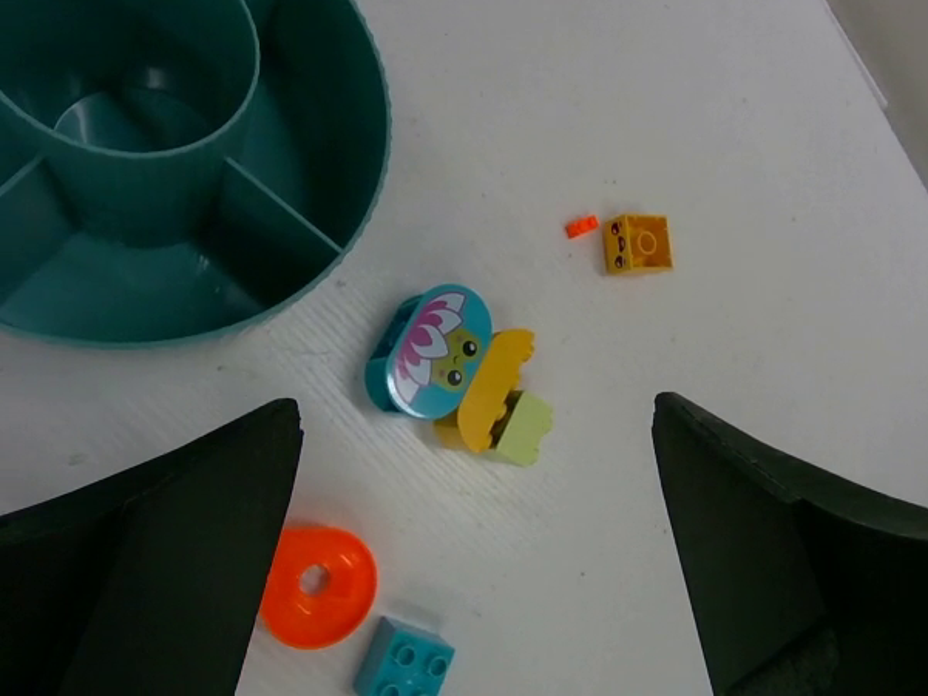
The teal sectioned dish located at [193, 101] is on the left or the right of the end effector? Answer in JSON.
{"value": "left"}
how far away is the teal sectioned dish located at [193, 101] from the camera in this shot
Use inches. Answer in JSON.
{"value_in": 8.7}
